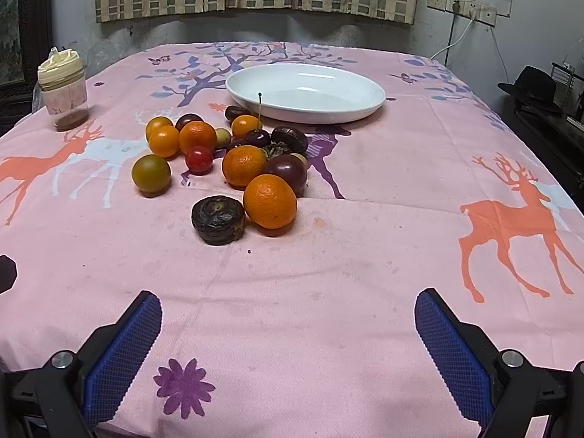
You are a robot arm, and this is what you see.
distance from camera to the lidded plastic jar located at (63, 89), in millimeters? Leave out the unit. 377
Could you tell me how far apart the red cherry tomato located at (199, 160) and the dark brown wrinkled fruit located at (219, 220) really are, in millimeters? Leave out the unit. 103
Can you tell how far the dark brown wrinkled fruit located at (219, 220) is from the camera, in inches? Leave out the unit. 9.5
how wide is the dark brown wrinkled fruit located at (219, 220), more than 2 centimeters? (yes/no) yes
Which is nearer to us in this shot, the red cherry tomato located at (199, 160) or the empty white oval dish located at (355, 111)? red cherry tomato
